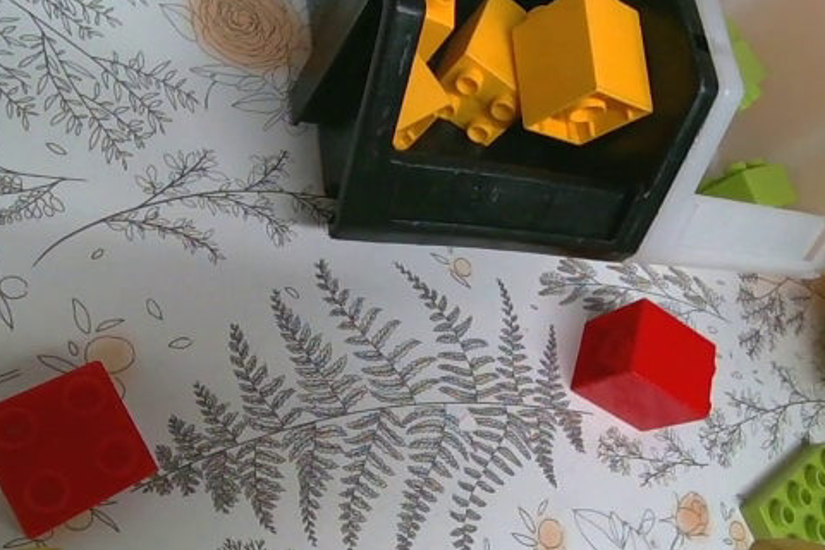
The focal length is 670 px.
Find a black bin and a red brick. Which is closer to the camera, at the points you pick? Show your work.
Black bin: pixel (509, 201), depth ≈ 21.6 cm
Red brick: pixel (61, 444), depth ≈ 15.3 cm
Depths: 15.3 < 21.6
Closer: red brick
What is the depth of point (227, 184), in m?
0.215
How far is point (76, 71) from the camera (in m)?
0.202
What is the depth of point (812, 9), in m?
0.300
